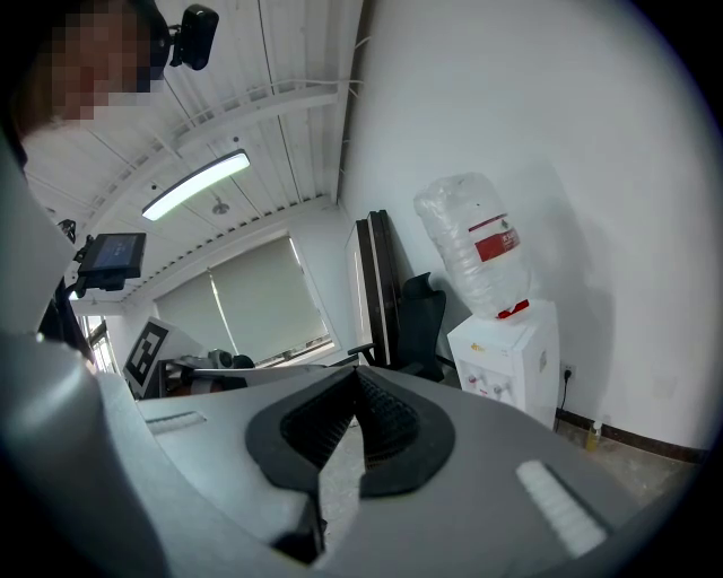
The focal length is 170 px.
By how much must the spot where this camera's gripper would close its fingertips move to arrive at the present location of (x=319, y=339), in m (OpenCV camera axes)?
(-0.687, 0.875, 2.702)

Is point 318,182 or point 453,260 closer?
point 453,260

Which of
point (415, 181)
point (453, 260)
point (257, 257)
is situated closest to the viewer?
point (453, 260)

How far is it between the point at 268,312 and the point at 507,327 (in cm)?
305.6

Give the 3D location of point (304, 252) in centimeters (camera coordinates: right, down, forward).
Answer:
(-91.0, -54.3, 271.2)

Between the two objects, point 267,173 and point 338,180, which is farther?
point 338,180

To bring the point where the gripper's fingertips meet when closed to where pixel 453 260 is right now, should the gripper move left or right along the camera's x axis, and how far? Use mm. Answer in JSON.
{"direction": "right", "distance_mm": 298}

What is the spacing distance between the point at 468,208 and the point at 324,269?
248.1 cm

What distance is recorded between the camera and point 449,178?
38.9cm

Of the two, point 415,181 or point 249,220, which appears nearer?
point 415,181

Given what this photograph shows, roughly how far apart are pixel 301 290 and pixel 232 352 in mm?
1738

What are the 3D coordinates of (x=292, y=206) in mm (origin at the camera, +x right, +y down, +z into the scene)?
(-1175, -1379, 2701)

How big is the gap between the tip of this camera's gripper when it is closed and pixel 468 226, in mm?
474

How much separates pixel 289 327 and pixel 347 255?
1.594 m

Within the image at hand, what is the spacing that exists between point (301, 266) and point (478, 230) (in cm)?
270.7

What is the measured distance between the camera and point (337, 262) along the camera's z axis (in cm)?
273.7

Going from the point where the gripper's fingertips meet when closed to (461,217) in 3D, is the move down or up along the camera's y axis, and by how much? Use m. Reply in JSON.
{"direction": "up", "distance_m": 0.239}

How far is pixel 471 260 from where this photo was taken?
0.426 meters

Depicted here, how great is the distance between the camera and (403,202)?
1.278m

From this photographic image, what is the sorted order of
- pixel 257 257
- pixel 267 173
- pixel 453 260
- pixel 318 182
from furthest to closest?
pixel 257 257
pixel 318 182
pixel 267 173
pixel 453 260

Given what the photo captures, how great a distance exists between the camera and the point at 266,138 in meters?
1.284

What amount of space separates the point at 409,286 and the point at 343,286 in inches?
59.75

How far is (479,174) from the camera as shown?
0.381m

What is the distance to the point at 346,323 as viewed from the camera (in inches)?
105.83

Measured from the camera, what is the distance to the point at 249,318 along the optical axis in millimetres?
2636

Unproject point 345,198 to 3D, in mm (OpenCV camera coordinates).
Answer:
(-229, -1373, 2511)

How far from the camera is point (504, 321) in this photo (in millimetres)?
409
